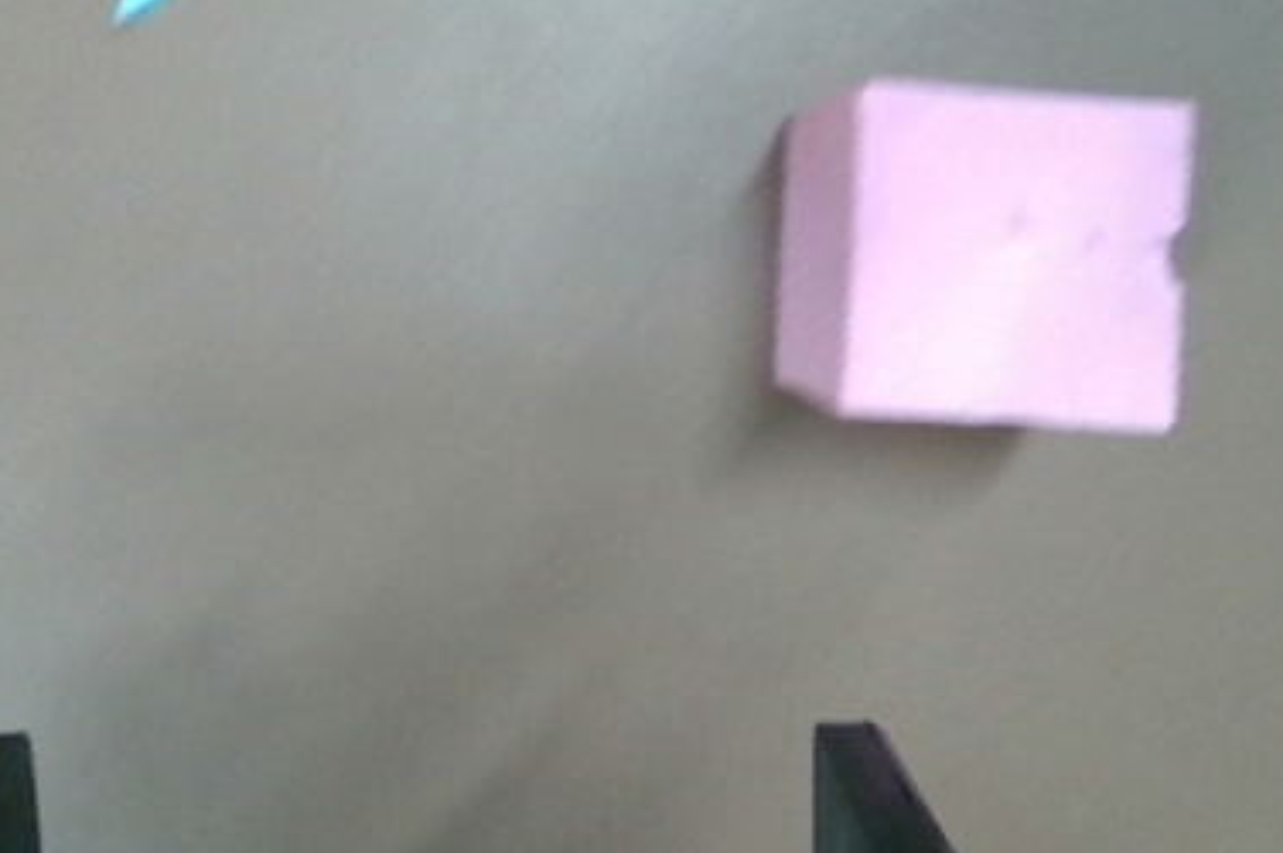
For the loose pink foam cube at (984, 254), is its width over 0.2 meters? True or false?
False.
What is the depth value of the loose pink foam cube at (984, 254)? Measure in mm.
I'd say 241 millimeters.
